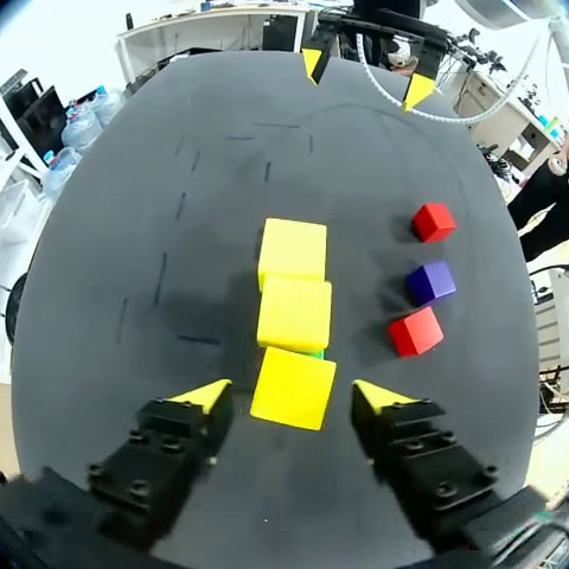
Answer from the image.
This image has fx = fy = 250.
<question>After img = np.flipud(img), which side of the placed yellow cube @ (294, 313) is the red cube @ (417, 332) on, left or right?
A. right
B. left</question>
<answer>A</answer>
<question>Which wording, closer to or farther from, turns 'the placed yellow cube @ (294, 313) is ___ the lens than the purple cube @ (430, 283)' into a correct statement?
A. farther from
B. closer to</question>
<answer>B</answer>
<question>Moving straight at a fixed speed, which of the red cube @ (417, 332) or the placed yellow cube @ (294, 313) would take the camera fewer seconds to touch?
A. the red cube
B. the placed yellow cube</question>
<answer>B</answer>
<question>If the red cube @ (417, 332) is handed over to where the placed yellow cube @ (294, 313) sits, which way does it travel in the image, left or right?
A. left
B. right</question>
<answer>A</answer>
